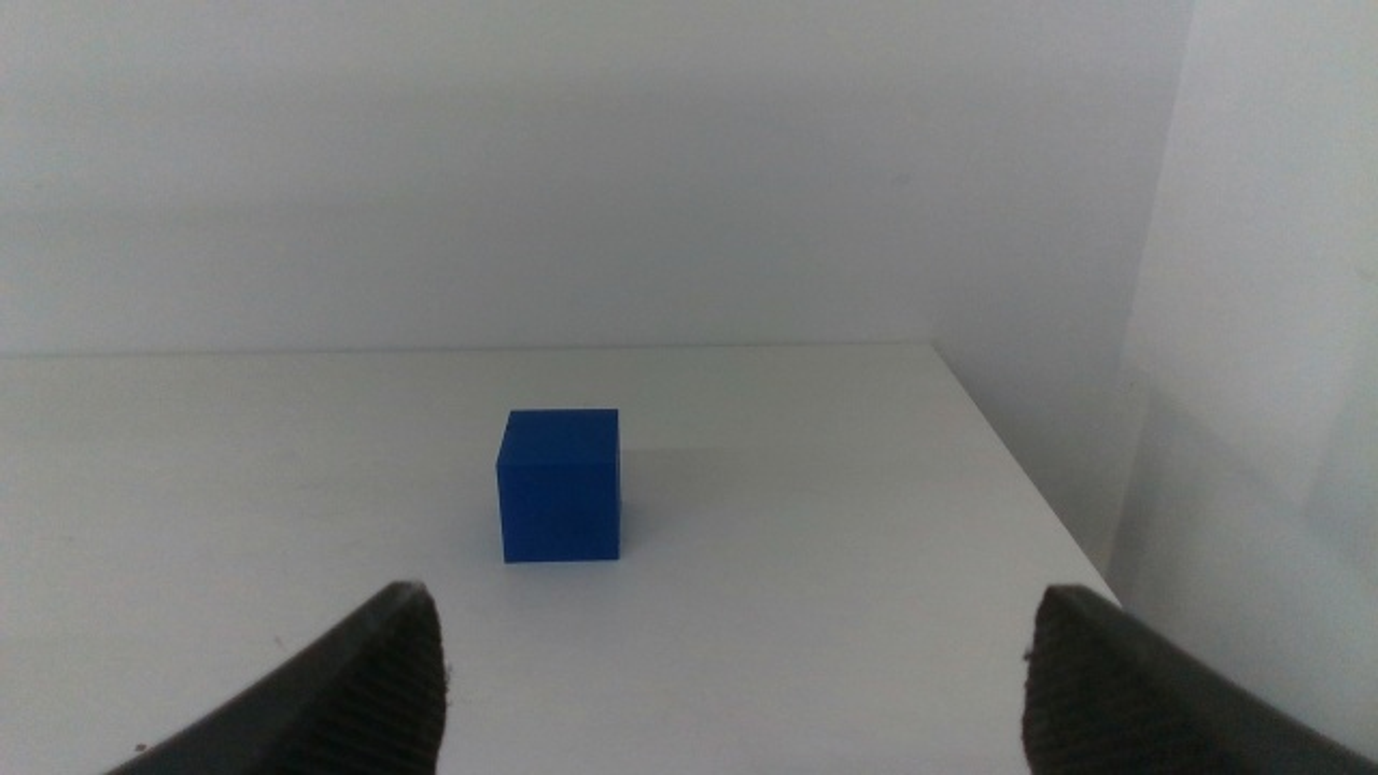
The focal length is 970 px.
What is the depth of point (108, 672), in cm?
36.1
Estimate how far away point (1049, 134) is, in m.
0.615
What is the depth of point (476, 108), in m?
0.592
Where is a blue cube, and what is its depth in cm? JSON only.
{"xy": [556, 459], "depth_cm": 40.7}
